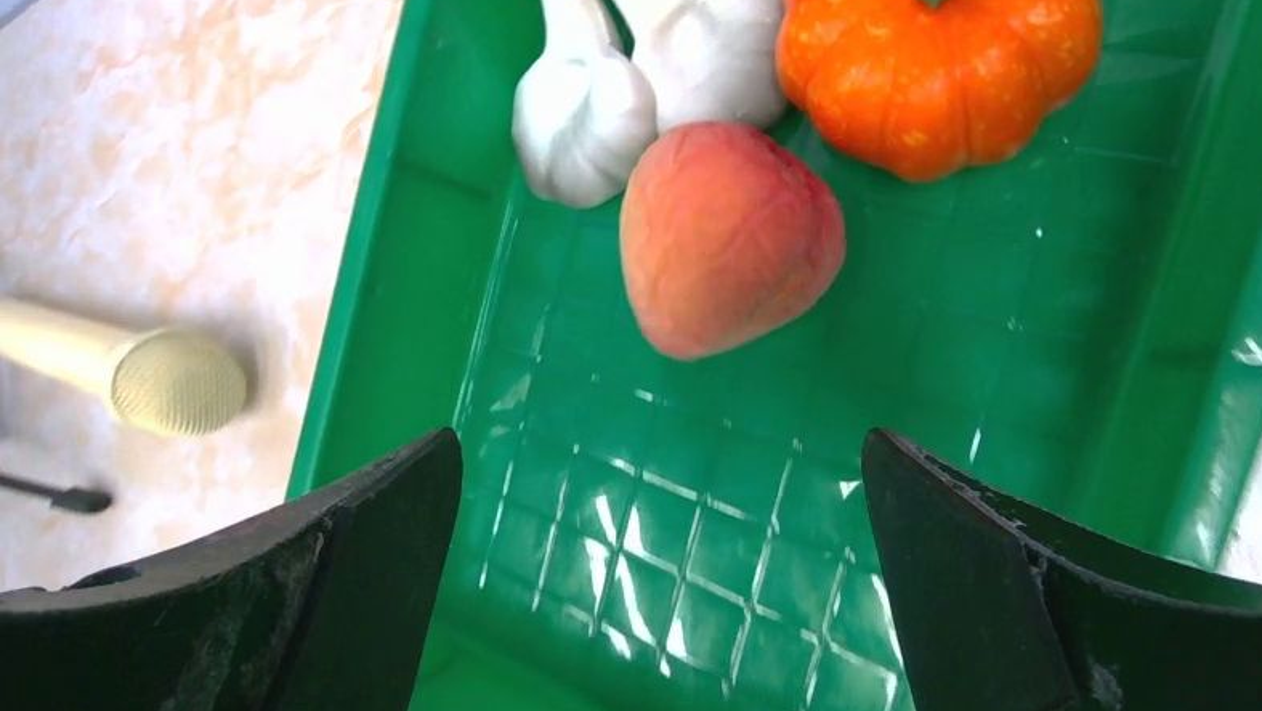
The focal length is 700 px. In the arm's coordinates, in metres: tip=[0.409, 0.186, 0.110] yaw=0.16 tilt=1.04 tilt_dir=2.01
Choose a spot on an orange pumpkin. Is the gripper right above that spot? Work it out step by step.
Orange pumpkin: pixel (938, 45)
Spot straight below the gripper: (775, 435)
Error right in the picture ≈ 0.058 m
Error up in the picture ≈ 0.093 m
Picture right, in the arm's axes = (cos(yaw), sin(yaw)) = (cos(0.16), sin(0.16)) = (0.987, 0.159)
Picture up, in the arm's axes = (-sin(yaw), cos(yaw)) = (-0.159, 0.987)
Move = error right × picture right + error up × picture up = 0.058 × (0.987, 0.159) + 0.093 × (-0.159, 0.987) = (0.042, 0.101) m
Target = tip + move = (0.409, 0.186) + (0.042, 0.101) = (0.451, 0.287) m
Length of the move = √(0.042² + 0.101²) = 0.109 m
Lined up (within 0.02 m)? 0.109 ≥ 0.02, so no
